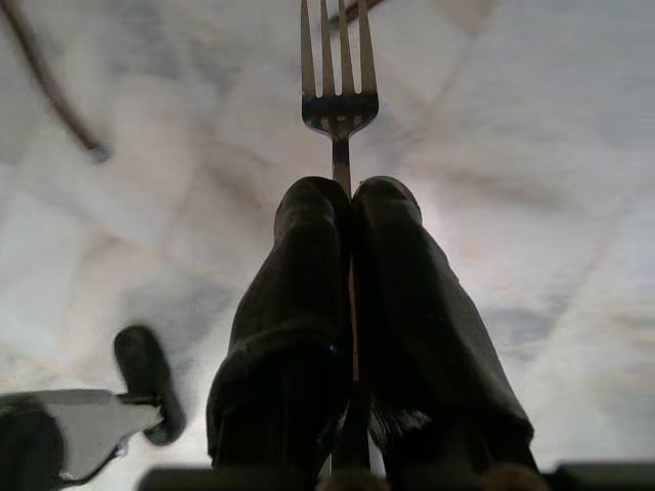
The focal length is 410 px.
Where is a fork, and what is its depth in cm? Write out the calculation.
Pixel: (333, 115)
Opposite edges: (302, 99), (377, 97)
Size in pixels = √((377 - 302)² + (99 - 97)²) = 75 px
Physical size ≈ 2.2 cm
Depth = focal length · physical size / size in pixels = 410 · 2.2 / 75 = 12.0 cm
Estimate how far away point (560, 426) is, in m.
0.59
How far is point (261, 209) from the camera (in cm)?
59.5
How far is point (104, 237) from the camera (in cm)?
61.6
